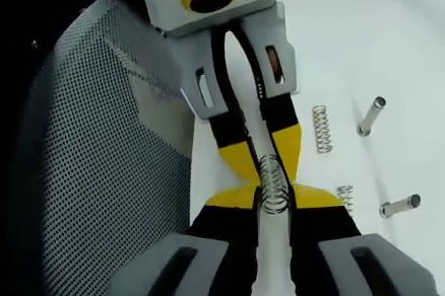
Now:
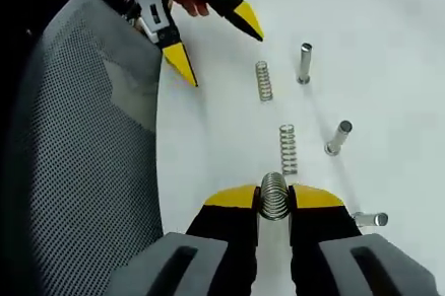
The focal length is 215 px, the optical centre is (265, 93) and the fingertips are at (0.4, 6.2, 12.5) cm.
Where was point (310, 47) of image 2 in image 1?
[384, 102]
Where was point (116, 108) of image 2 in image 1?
[144, 127]
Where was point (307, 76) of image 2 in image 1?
[368, 128]
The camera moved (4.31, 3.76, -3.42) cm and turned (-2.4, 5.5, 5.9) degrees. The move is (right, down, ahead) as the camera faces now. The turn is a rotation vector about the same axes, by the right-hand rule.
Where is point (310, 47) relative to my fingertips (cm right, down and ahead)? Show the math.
In image 1: (384, 102)
Lens distortion: too large to triangulate
Depth by eye ≈ 21.7 cm
Right of the camera ≈ 4.6 cm
Down from the camera ≈ -4.8 cm
Offset = (right, down, depth) − fingertips = (4.6, -4.8, 21.7) − (0.4, 6.2, 12.5) = (4.2, -11.0, 9.2) cm
Would closing now pinch that exact spot? no
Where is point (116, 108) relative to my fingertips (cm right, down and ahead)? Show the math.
In image 1: (144, 127)
Lens distortion: too large to triangulate
Depth by eye ≈ 22.6 cm
Right of the camera ≈ -19.1 cm
Down from the camera ≈ 2.0 cm
Offset = (right, down, depth) − fingertips = (-19.1, 2.0, 22.6) − (0.4, 6.2, 12.5) = (-19.5, -4.2, 10.1) cm
Would closing now pinch that exact spot? no
